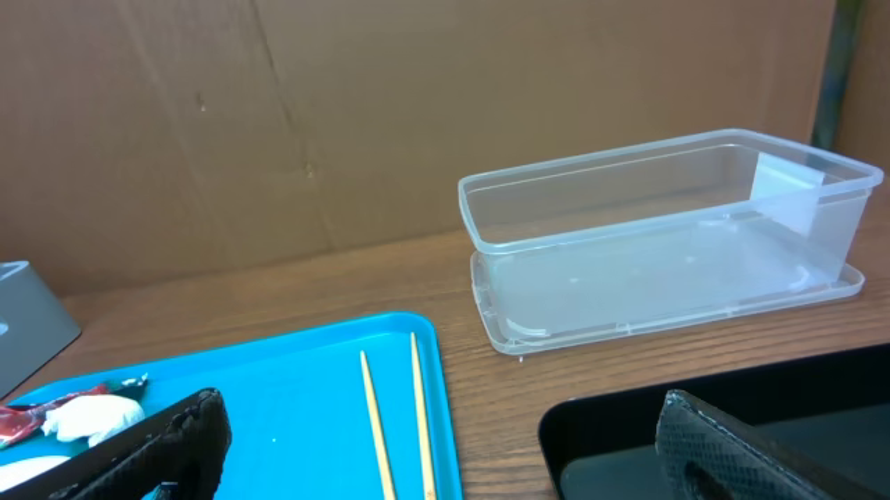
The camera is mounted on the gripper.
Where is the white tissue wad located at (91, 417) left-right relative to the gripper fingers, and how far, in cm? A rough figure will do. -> Probably 28 centimetres to the left.
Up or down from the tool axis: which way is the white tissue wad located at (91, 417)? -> Go down.
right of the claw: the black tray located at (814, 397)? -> Yes.
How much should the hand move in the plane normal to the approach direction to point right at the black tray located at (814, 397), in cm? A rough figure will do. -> You'd move 23 centimetres to the right and 13 centimetres down.
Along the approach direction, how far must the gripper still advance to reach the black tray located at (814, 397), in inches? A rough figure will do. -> That'd be 6 inches.
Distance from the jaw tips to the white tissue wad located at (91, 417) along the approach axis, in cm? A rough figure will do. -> About 19 centimetres, forward only.
